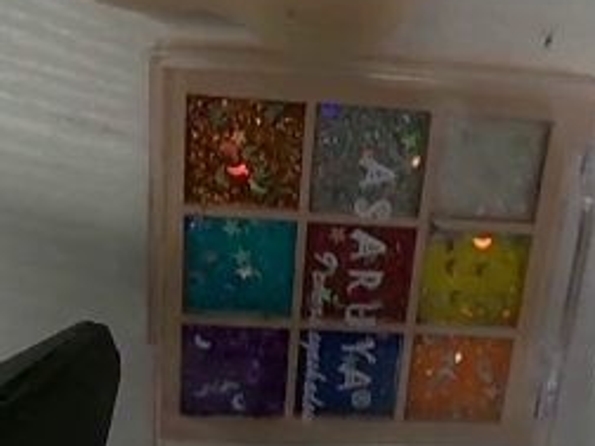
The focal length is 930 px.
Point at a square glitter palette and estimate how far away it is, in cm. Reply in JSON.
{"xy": [374, 220], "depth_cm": 14.9}
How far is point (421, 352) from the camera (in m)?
0.16
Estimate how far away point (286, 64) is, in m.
0.14
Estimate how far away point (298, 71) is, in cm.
13.6
